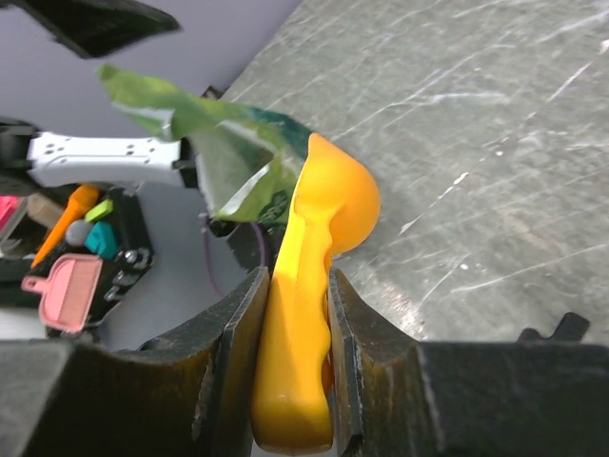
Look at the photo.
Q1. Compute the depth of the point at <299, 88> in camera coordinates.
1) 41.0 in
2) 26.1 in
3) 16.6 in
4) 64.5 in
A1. 2)

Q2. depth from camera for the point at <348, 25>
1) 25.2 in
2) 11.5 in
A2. 1)

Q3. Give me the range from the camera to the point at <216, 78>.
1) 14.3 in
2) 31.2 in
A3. 2)

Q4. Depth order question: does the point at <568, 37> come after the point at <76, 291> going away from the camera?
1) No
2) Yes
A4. 1)

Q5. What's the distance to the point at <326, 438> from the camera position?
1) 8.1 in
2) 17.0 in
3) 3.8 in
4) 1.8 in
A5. 3)

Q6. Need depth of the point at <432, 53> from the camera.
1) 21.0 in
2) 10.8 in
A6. 1)

